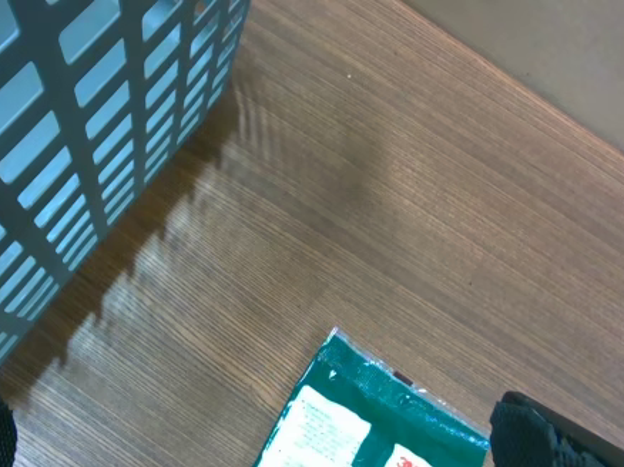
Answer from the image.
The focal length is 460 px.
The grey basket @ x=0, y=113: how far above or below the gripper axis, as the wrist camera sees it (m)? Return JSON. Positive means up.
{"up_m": 0.052}

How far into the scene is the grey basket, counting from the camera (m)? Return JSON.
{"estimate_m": 0.127}

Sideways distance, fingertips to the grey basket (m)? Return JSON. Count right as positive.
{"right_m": -0.071}

